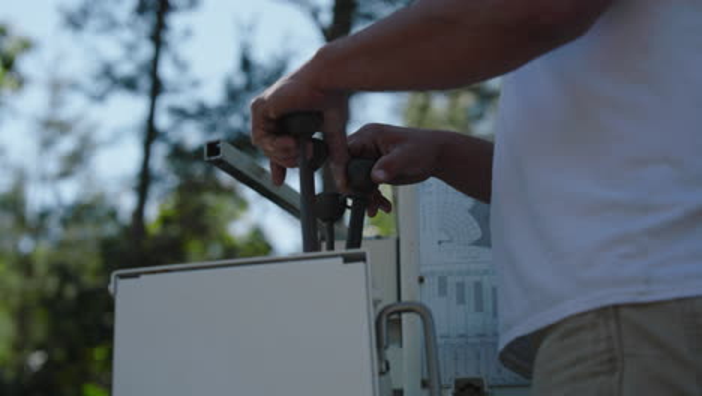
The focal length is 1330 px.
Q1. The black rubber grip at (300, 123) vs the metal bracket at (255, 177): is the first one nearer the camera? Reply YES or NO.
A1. YES

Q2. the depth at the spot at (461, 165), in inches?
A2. Close to 63.9 inches.

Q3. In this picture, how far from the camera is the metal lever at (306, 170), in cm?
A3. Around 142.3 centimetres.

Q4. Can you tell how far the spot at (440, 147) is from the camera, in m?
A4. It's 1.611 metres away.

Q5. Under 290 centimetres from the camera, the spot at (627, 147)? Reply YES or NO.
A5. YES

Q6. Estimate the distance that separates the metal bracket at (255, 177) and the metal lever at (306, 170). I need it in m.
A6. Approximately 0.167 metres.

